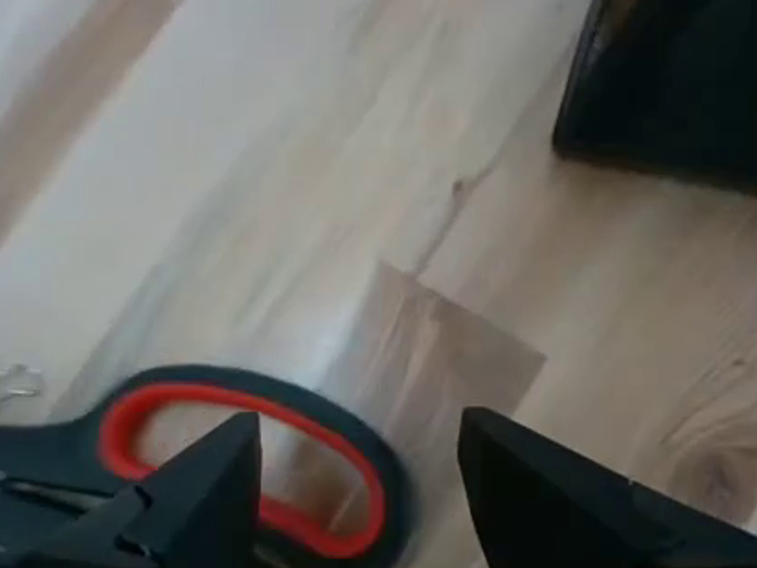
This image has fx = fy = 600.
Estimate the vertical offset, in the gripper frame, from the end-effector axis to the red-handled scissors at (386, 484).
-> down 13 mm
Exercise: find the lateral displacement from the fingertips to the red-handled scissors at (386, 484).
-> right 5 mm
